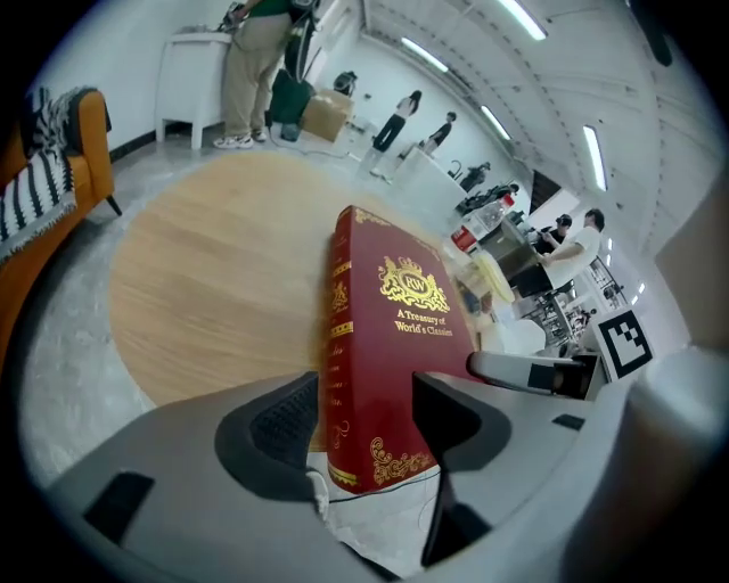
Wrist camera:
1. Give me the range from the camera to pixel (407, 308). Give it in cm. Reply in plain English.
Pixel (407, 308) sits about 16.4cm away.
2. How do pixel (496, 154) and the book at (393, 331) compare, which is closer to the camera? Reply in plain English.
I'd say the book at (393, 331).
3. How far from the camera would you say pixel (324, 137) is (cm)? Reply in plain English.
186.4cm or so.
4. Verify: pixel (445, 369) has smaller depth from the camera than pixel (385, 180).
Yep.
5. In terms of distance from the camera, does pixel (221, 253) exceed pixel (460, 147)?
Nope.
